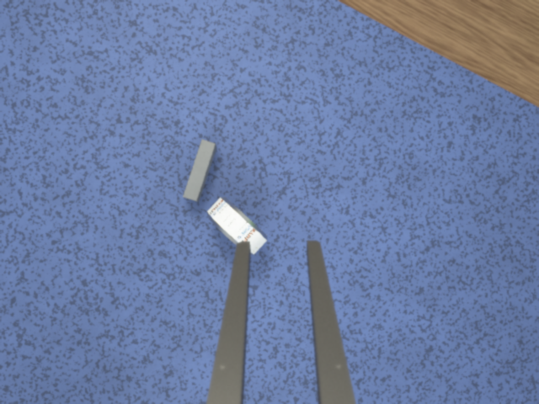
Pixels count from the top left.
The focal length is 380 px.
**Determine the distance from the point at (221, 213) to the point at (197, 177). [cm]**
7.0

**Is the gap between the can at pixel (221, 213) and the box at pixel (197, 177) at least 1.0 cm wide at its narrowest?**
Yep.

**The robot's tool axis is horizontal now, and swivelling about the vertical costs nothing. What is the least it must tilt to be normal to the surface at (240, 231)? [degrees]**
82

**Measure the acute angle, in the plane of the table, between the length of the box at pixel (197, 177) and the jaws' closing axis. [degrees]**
71

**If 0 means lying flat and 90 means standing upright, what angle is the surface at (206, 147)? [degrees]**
0

